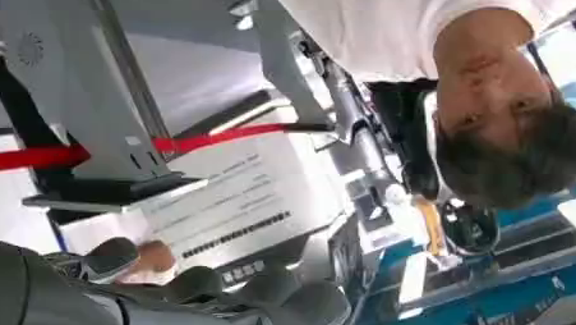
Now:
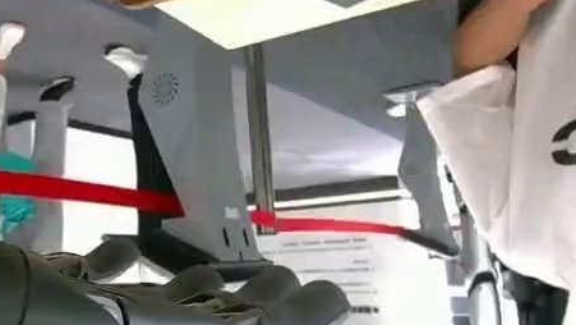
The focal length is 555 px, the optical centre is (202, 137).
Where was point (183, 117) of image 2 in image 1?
[57, 70]
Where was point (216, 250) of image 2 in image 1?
[130, 174]
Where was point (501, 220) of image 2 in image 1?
[345, 45]
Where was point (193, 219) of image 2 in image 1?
[99, 156]
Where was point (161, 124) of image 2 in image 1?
[38, 81]
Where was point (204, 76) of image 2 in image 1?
[64, 26]
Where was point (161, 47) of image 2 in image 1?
[12, 10]
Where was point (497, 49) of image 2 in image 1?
out of view
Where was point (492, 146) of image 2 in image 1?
out of view
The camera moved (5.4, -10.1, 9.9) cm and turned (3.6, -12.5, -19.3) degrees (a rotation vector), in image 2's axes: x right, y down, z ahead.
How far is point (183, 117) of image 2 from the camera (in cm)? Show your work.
Same point in image 1: (57, 70)
Lens distortion: small
Corrected for the turn = (57, 70) rotated by (-3.6, 12.5, 19.3) degrees = (203, 83)
Disparity in y = 83 - 117 = -34 px
Pixels from centre = 83 - 137 = -54 px
Depth = (focal length × move down - pixels from centre × move ahead) / disparity = (555 × (-10.1) - (-54) × 9.9) / (-34) = (-5605.5 - (-534.6)) / (-34) = -5070.9 / (-34) = 149.1 cm
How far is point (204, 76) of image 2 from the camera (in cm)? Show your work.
Same point in image 1: (64, 26)
Lens distortion: small
Corrected for the turn = (64, 26) rotated by (-3.6, 12.5, 19.3) degrees = (223, 45)
Disparity in y = 45 - 76 = -31 px
Pixels from centre = 45 - 137 = -92 px
Depth = (focal length × move down - pixels from centre × move ahead) / disparity = (555 × (-10.1) - (-92) × 9.9) / (-31) = (-5605.5 - (-910.8)) / (-31) = -4694.7 / (-31) = 151.4 cm
